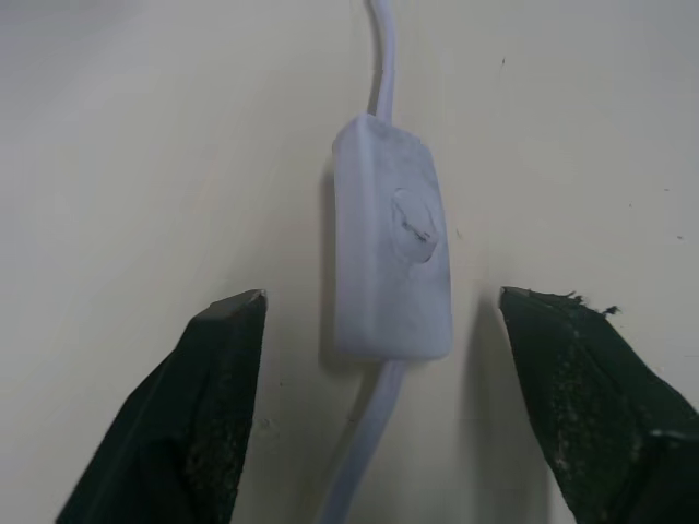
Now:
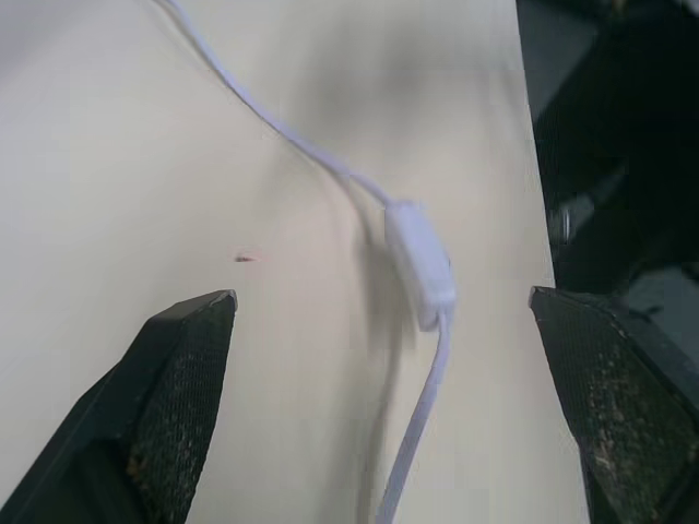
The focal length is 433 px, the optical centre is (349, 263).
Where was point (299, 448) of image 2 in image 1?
[659, 174]
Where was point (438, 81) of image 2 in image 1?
out of view
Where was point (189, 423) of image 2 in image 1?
on the gripper
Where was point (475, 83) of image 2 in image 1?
out of view
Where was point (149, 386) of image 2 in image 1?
on the gripper
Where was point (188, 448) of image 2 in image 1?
on the gripper
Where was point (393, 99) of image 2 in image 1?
out of view
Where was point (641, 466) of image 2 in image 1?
on the gripper
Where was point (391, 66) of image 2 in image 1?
out of view
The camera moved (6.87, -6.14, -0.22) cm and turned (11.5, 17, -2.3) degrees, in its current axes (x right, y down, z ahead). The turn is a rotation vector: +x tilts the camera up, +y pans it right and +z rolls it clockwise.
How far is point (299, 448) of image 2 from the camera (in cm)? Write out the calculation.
In image 1: (659, 174)
Lens distortion: small
With the camera's turn undone = (659, 174) rotated by (-11.5, -17, 2.3) degrees = (492, 277)
Parallax in x = 492 - 299 = 193 px
Pixels from centre = 492 - 349 = 143 px
Depth = (focal length * move right - pixels from centre * move ahead) / parallax = (433 * 6.87 - 143 * (-0.22)) / 193 = (2974.71 - (-31.46)) / 193 = 3006.17 / 193 = 15.6 cm
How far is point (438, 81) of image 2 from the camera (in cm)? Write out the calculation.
In image 1: out of view, so can't triangulate
Depth ~ 32.0 cm
